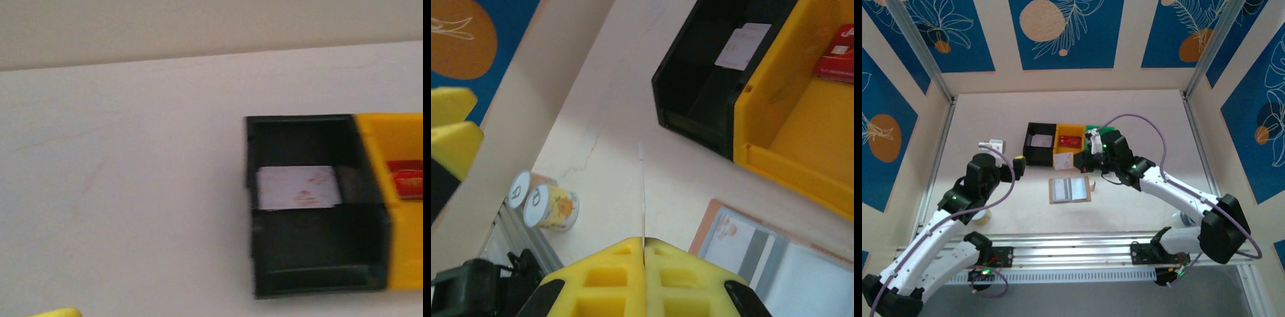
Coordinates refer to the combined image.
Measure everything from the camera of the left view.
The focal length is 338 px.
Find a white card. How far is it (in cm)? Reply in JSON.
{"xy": [298, 187], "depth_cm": 39.0}
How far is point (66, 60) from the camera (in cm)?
54.5
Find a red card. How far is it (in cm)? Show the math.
Pixel: (413, 178)
Opposite edges: (411, 159), (415, 200)
Size in pixels = √((415 - 411)² + (200 - 159)²) = 41 px
Physical size ≈ 5.0 cm
Depth = focal length · physical size / size in pixels = 338 · 5.0 / 41 = 41.2 cm
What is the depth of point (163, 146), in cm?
43.8
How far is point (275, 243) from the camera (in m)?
0.350
